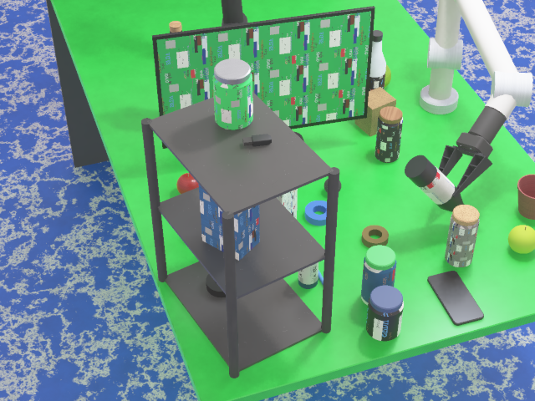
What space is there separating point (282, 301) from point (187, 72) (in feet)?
1.89

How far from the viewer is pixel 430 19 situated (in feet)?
14.69

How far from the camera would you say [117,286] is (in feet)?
10.87

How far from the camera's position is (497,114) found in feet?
7.74

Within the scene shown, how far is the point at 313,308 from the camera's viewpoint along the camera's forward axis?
2.25 meters

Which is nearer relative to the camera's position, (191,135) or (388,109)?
(191,135)

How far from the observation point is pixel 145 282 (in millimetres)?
3323

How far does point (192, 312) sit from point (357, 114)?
699 mm

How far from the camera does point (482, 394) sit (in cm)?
298.8

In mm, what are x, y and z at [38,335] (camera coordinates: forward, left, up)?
(3161, 700, -414)

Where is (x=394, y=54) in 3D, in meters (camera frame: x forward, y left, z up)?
(2.972, -0.365, 0.420)

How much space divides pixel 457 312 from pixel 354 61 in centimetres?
66.2

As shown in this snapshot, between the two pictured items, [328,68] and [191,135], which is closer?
[191,135]

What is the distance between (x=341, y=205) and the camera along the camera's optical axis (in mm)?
2494

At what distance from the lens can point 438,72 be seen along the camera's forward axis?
2.69 meters

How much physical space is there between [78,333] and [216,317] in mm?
1066

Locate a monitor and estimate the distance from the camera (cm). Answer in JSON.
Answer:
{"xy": [282, 62], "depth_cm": 243.2}
